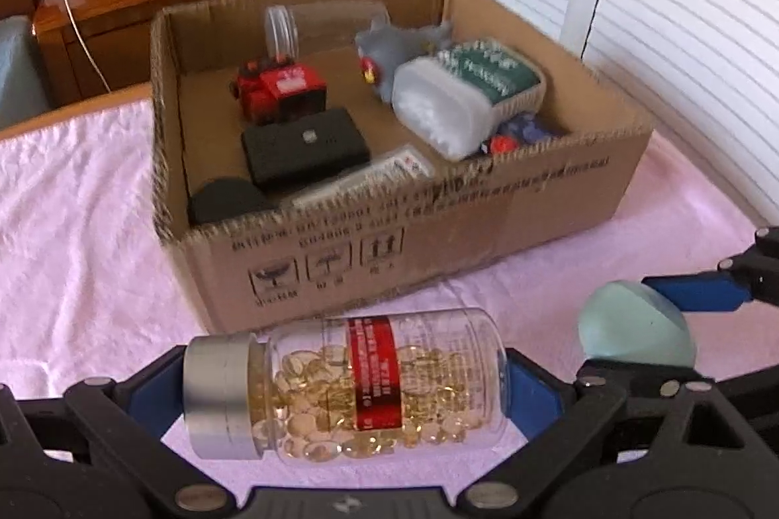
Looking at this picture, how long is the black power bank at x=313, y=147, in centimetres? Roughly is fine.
7
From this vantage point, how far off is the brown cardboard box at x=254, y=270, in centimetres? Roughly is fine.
19
